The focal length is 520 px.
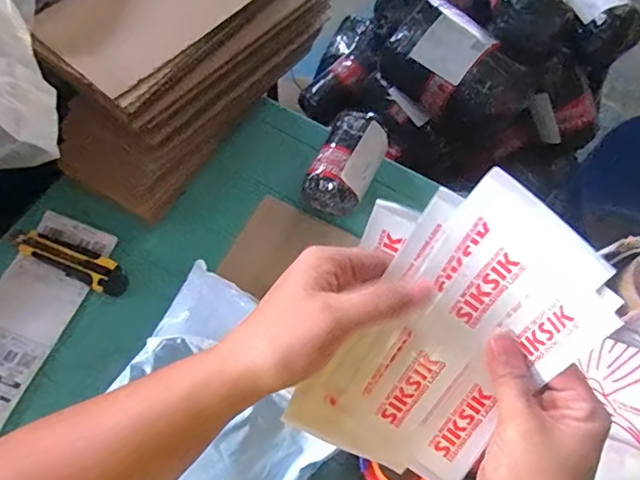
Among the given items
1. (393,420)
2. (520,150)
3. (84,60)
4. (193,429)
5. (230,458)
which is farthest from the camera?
(520,150)

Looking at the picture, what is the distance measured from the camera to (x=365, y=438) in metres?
0.335

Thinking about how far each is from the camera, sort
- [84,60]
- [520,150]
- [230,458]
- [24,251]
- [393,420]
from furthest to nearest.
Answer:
[520,150]
[24,251]
[84,60]
[230,458]
[393,420]

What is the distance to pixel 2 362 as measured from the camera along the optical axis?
23.70 inches

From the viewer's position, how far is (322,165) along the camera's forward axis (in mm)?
667

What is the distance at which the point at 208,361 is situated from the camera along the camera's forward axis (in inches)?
11.38

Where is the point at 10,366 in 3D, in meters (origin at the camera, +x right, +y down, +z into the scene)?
(-0.351, 0.144, 0.602)

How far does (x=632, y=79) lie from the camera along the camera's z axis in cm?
178.5

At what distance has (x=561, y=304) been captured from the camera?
0.924 ft

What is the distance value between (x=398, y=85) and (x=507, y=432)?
0.737 metres

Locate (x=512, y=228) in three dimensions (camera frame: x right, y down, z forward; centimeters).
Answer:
(10.9, -0.6, 29.0)

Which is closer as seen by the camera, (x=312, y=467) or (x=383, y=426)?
(x=383, y=426)

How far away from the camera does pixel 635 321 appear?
52.0 centimetres

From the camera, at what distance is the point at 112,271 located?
2.117 ft

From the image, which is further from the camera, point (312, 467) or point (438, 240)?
point (312, 467)

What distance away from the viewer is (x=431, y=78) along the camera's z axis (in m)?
0.833

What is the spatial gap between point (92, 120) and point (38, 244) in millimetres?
170

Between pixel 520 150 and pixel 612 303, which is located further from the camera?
pixel 520 150

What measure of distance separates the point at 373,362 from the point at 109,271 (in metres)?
0.444

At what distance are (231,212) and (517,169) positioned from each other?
59.3cm

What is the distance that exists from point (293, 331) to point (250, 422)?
30.2cm

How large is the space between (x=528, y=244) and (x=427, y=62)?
0.614 m

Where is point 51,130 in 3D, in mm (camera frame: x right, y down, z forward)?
(-260, -107, 513)
